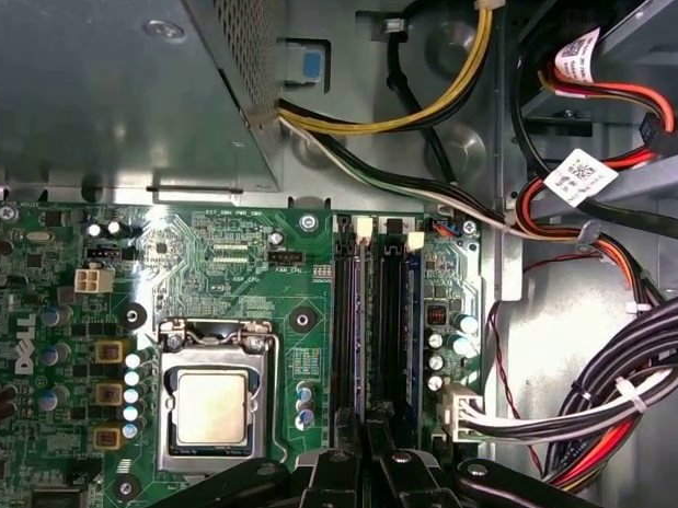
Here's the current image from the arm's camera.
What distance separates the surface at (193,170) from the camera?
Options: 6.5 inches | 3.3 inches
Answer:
6.5 inches
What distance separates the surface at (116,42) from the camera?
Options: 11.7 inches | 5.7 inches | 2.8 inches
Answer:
2.8 inches
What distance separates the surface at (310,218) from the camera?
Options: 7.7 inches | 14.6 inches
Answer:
7.7 inches
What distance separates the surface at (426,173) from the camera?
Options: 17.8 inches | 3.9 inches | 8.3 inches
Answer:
8.3 inches
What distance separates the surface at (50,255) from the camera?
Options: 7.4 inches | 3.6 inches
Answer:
7.4 inches
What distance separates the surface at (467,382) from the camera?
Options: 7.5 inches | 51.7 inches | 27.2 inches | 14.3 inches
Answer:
7.5 inches
